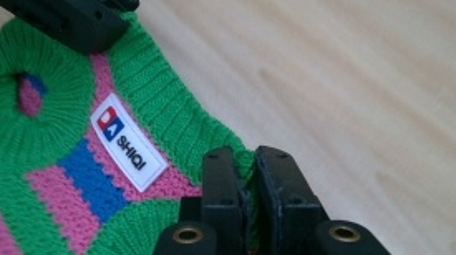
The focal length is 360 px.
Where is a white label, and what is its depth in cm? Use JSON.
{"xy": [141, 163], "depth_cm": 12.9}
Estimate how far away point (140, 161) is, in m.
0.129
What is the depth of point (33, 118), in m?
0.154
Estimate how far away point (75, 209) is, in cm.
12.6
